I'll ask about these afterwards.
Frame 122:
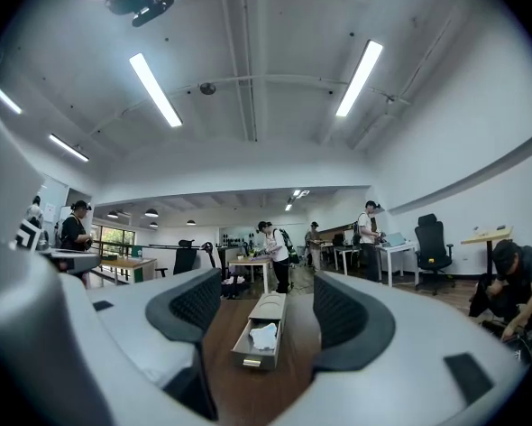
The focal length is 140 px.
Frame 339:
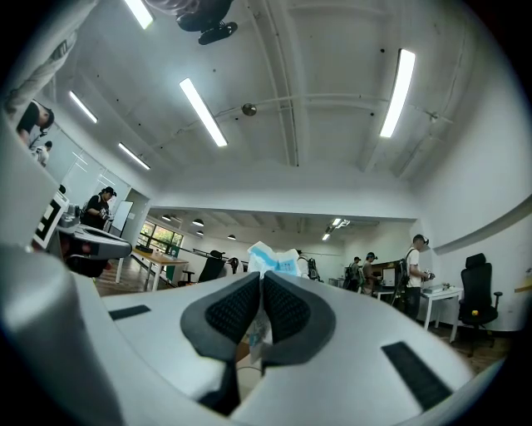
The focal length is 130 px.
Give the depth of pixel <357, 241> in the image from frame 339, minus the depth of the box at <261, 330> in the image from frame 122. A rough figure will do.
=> 4.4 metres
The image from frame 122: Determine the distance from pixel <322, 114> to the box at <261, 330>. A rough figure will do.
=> 3.3 metres
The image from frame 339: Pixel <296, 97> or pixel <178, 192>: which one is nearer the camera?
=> pixel <296, 97>
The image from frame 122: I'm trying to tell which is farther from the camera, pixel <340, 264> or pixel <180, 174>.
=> pixel <340, 264>
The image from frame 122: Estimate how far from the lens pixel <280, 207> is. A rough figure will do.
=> 5.9 metres
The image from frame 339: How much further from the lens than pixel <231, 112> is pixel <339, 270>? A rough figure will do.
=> 2.8 metres
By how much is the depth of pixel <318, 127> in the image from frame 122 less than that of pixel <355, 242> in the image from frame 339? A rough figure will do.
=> 2.2 metres
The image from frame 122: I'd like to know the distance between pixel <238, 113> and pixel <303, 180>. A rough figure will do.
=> 1.9 metres
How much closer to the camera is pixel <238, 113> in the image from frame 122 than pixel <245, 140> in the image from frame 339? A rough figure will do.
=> 0.4 metres
